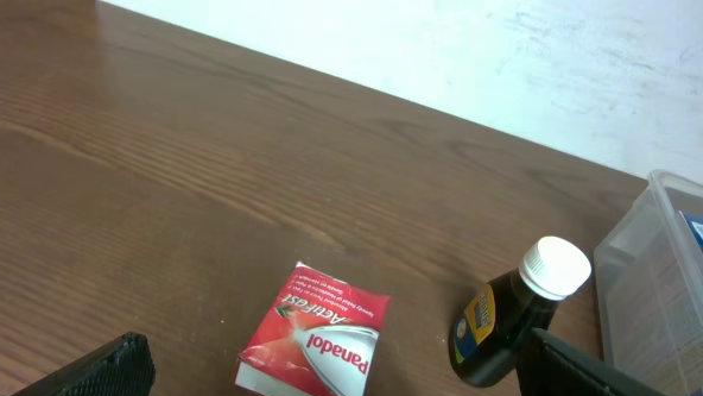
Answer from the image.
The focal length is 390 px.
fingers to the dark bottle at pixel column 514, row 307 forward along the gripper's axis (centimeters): 10.5
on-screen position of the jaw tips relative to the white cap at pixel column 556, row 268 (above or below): below
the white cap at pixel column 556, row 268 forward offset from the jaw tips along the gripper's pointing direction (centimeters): 9.9
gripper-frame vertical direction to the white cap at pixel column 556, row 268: down
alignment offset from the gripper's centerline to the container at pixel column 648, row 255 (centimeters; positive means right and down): 25.4, 8.9
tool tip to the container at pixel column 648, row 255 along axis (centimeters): 18.6
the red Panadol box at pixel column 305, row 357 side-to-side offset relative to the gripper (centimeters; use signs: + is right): -1.1
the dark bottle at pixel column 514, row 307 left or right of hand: right
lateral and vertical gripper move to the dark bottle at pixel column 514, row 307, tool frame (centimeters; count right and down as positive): 10.9, 7.3
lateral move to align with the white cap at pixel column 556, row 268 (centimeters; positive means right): 12.2
